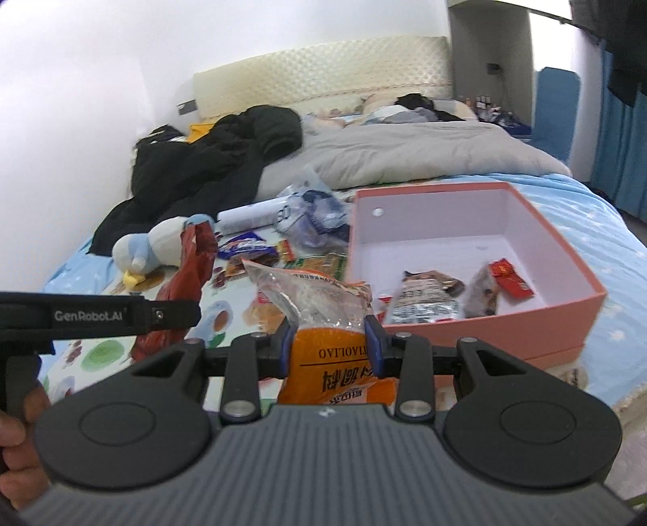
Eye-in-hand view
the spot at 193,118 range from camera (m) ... 2.0
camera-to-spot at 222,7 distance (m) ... 1.5
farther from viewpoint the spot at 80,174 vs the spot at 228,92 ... spot at 228,92
